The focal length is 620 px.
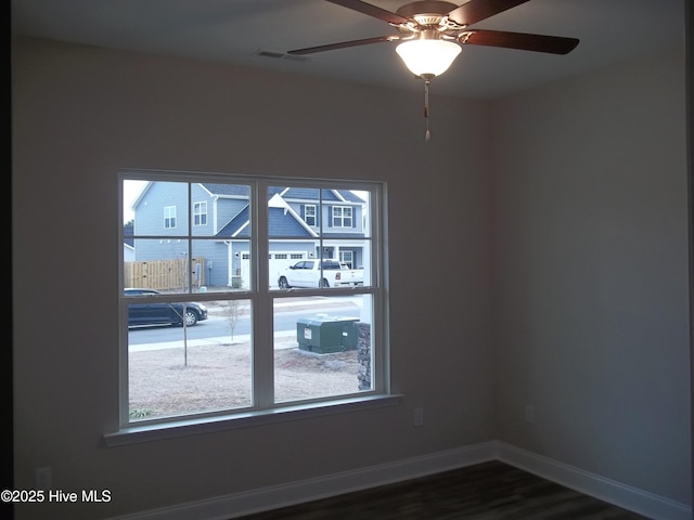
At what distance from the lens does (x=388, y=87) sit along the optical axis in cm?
427

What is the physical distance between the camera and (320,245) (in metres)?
4.14

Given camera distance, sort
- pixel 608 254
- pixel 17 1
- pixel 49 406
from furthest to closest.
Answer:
1. pixel 608 254
2. pixel 49 406
3. pixel 17 1

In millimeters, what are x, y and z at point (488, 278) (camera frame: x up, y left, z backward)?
(-144, -1071, -4730)

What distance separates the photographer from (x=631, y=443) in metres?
3.75

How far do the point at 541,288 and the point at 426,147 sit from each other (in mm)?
1277

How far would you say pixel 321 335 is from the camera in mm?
4125

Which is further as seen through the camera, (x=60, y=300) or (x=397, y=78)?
(x=397, y=78)

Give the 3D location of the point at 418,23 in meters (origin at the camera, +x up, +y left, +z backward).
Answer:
(0.96, -0.29, -2.53)

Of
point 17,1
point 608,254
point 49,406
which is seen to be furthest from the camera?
point 608,254

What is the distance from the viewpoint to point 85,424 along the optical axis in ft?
10.9

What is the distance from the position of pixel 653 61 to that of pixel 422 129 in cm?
150

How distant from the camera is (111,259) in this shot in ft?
11.2

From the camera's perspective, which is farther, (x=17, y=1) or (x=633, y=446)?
(x=633, y=446)

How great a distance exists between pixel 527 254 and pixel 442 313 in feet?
2.42

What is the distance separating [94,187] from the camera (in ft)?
11.1

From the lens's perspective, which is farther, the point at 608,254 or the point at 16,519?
the point at 608,254

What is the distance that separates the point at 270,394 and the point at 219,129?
1656 millimetres

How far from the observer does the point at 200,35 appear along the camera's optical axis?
3.19 metres

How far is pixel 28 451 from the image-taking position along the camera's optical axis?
125 inches

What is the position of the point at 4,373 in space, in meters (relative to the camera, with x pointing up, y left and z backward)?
(-0.39, 1.17, -2.13)

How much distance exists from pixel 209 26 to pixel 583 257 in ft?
8.75

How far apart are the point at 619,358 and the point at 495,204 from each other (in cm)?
148
